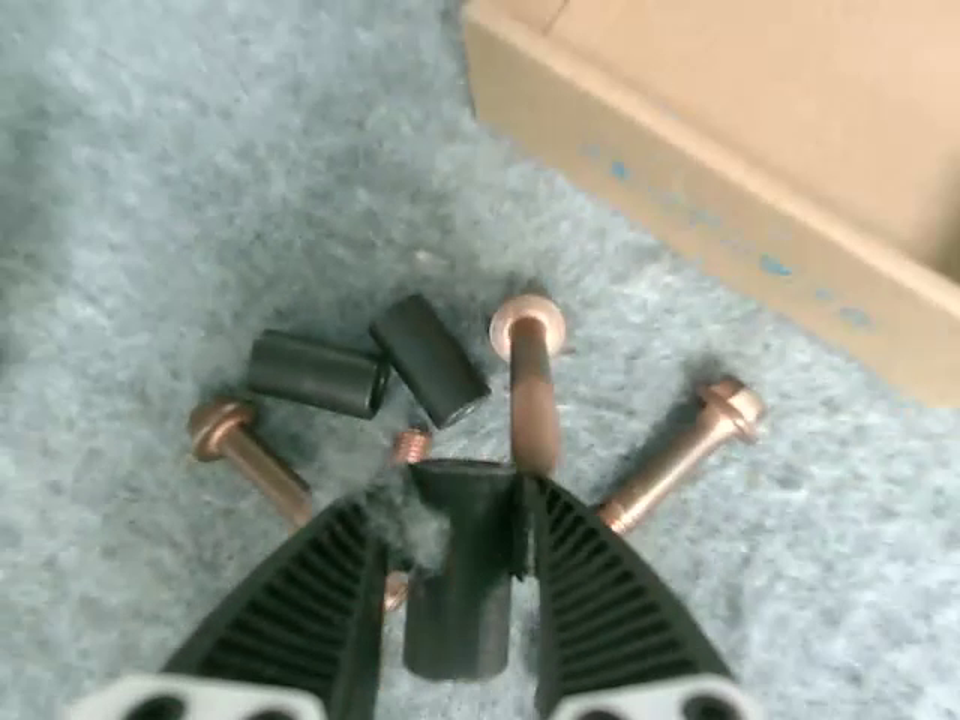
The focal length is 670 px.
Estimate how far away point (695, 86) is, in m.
0.196
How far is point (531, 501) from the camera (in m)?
0.119
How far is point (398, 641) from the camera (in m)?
0.181
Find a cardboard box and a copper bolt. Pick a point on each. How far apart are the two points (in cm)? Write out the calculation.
Cardboard box: at (777, 138), depth ≈ 19.4 cm
Copper bolt: at (731, 411), depth ≈ 17.2 cm
Offset across the image ≈ 7.9 cm
Depth offset = 19.4 − 17.2 = 2.2 cm
Distance = √(offset across the image² + depth offset²) = √(7.9² + 2.2²) = 8.2 cm
